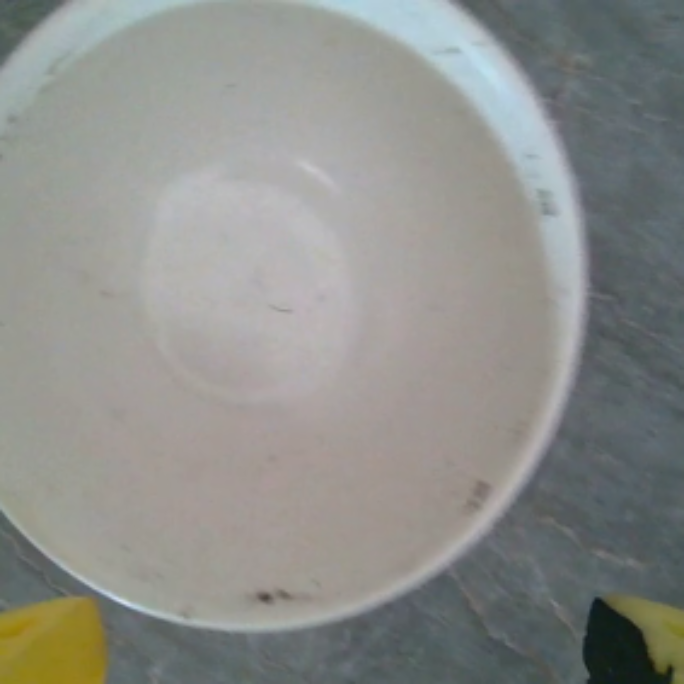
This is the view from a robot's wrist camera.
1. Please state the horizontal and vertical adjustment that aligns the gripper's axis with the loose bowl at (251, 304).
0.8 inches left and 1.0 inches up
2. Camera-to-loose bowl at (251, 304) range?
approx. 5.8 inches
